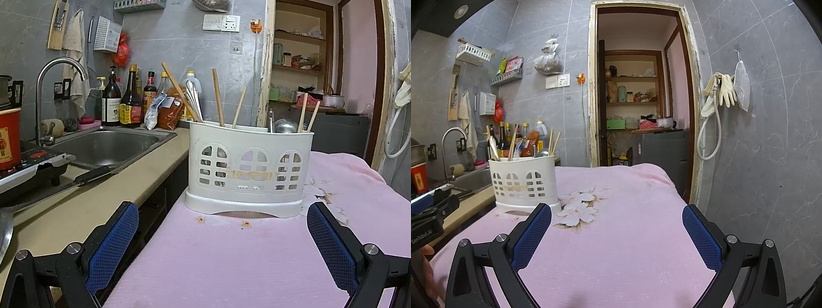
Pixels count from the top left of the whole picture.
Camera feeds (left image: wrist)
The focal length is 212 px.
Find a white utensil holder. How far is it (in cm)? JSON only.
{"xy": [249, 168], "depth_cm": 28.2}
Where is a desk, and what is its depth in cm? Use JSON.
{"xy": [47, 221], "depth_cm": 19.6}
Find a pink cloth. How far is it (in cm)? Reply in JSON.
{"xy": [237, 283], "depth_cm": 17.4}
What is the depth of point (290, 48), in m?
2.088
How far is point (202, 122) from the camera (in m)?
0.314
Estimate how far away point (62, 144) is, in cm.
54.7
